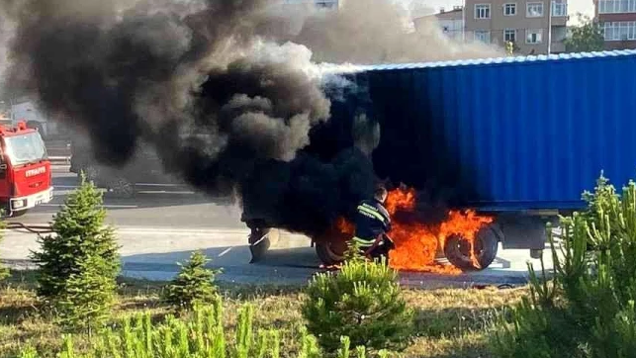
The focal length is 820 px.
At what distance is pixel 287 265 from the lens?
13.7 metres

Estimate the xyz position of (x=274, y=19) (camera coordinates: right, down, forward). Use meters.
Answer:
(-0.83, -3.01, 15.34)

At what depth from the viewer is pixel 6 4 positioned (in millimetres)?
15034

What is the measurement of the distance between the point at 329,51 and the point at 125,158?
23.7 ft

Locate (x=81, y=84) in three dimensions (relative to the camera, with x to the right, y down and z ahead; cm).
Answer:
(-417, -167, 1419)

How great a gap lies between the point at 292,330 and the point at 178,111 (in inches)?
220

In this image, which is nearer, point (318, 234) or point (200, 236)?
point (318, 234)

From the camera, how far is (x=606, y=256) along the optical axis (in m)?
4.04

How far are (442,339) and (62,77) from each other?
8.84 metres

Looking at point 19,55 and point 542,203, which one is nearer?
point 542,203

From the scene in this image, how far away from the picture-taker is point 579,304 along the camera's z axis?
159 inches

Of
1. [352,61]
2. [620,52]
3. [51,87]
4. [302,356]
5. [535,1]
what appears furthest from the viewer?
[535,1]

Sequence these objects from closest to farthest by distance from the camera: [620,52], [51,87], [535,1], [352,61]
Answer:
[620,52], [51,87], [352,61], [535,1]

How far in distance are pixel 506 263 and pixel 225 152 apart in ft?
16.4

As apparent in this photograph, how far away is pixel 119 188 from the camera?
23.7m

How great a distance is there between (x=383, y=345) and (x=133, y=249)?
8918 mm

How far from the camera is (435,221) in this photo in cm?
1272

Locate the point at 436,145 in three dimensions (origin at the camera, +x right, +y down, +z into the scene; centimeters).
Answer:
(184, -52, 1279)

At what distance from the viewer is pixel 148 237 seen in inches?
657

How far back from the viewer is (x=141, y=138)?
45.3 ft

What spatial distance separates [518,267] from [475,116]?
8.79ft

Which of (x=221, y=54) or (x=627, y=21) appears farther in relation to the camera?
(x=627, y=21)

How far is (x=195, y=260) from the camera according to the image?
986cm
